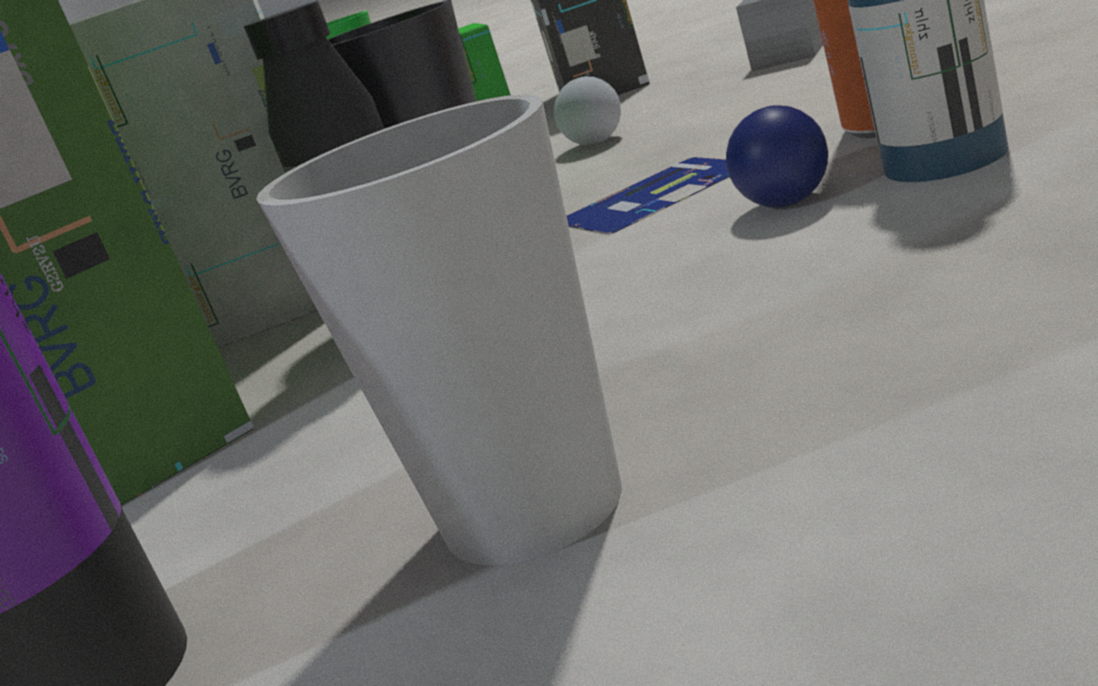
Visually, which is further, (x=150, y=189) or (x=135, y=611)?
(x=150, y=189)

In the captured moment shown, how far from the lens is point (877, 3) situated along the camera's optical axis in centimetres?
41.9

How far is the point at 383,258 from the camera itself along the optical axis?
0.242m

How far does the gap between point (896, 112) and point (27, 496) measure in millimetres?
331

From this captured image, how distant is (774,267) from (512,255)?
0.182 metres

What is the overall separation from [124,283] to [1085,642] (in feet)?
1.022

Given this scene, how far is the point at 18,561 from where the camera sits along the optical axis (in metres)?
0.250

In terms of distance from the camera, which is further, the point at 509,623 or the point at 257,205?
the point at 257,205

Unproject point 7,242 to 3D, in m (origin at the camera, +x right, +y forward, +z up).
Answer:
(-0.172, 0.363, 0.032)

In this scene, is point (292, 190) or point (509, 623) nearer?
point (509, 623)

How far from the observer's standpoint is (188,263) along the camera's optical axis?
1.705 ft

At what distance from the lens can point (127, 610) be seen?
10.70 inches

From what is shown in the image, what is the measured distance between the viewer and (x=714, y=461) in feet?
0.969

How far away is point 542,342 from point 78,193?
197 mm

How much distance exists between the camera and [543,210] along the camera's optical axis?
10.07 inches

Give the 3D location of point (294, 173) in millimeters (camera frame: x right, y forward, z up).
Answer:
(-63, 281, 42)

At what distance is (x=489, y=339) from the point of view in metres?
0.253

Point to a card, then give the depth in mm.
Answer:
(649, 195), 540 mm
